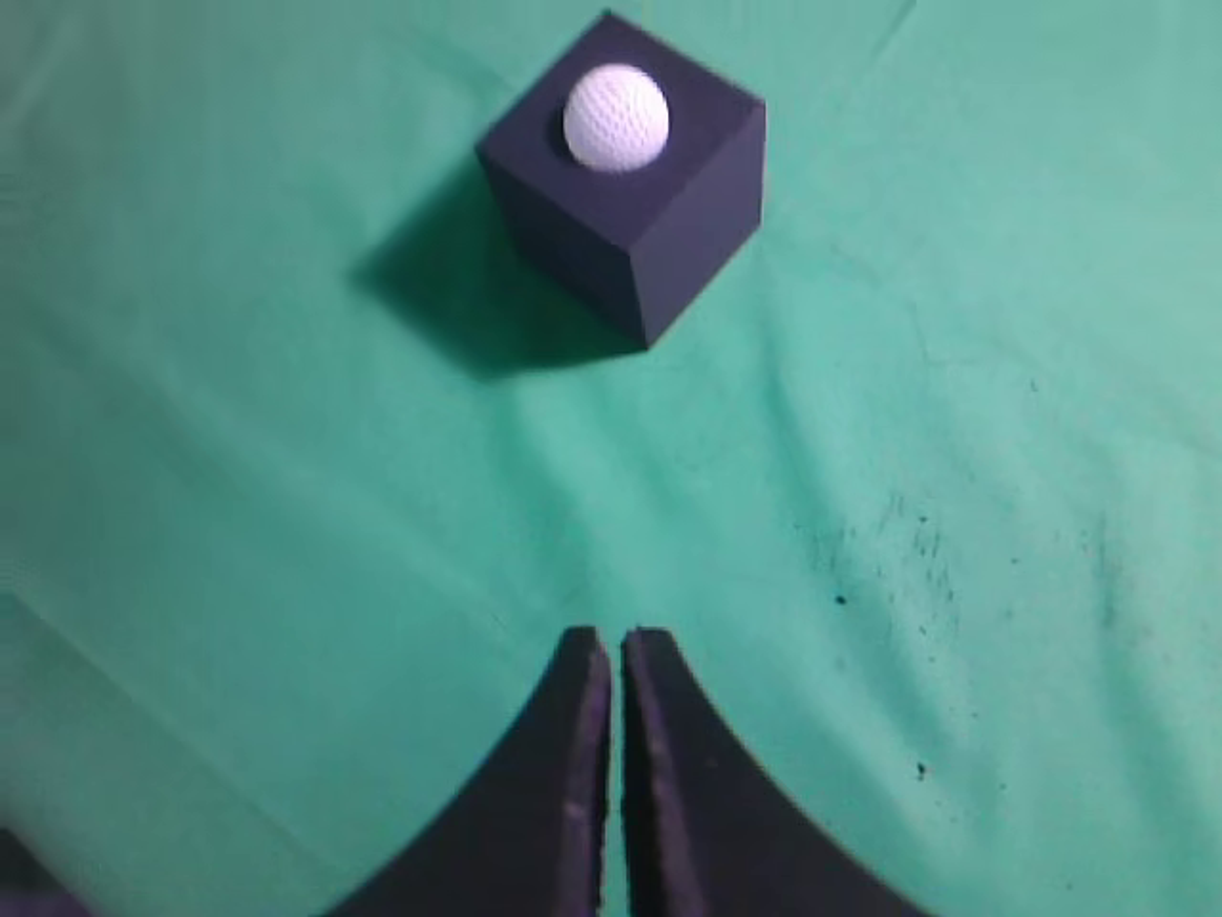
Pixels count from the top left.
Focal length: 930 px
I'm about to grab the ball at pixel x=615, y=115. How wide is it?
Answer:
Roughly 4.0 cm
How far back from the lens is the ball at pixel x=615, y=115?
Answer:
Roughly 35.0 cm
